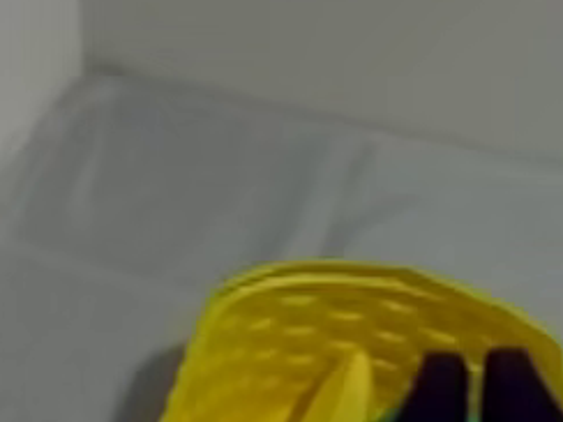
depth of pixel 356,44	72.6 centimeters.
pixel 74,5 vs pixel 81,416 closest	Pixel 81,416.
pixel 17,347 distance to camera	57.1 centimeters.
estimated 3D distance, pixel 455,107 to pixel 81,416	40.0 centimeters.
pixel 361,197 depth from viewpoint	69.4 centimeters.
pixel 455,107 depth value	73.6 centimeters.
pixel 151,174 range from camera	69.8 centimeters.
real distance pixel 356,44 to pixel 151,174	19.8 centimeters.
